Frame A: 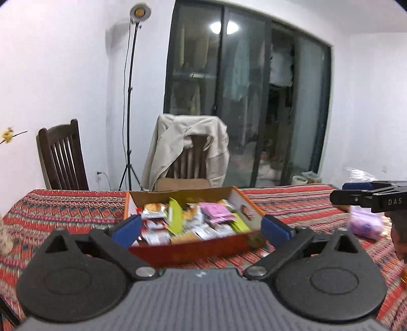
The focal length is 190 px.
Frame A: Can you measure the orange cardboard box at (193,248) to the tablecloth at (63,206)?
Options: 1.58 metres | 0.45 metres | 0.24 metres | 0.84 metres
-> 0.45 metres
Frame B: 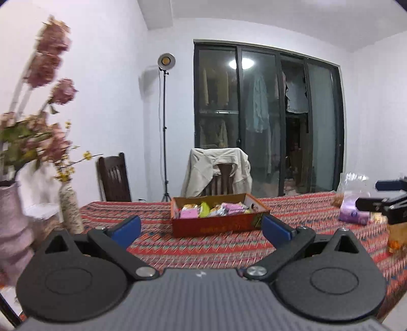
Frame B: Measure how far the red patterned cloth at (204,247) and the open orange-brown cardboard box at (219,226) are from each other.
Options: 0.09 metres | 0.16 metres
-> 0.09 metres
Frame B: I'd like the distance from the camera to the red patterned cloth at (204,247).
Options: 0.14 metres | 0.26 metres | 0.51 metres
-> 0.51 metres
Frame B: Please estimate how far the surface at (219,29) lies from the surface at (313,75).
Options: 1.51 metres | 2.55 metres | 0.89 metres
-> 1.51 metres
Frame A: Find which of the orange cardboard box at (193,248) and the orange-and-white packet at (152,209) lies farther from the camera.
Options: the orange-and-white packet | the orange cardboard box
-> the orange-and-white packet
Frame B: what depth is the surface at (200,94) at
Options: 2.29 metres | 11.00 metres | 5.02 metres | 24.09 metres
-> 2.29 metres
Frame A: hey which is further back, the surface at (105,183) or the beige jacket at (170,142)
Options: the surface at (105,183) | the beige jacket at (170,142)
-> the surface at (105,183)
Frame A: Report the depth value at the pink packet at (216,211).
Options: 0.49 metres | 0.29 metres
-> 0.49 metres
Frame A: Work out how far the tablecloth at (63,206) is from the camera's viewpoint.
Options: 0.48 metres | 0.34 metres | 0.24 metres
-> 0.48 metres
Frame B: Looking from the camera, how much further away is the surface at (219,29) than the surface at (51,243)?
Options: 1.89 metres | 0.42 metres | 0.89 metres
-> 1.89 metres
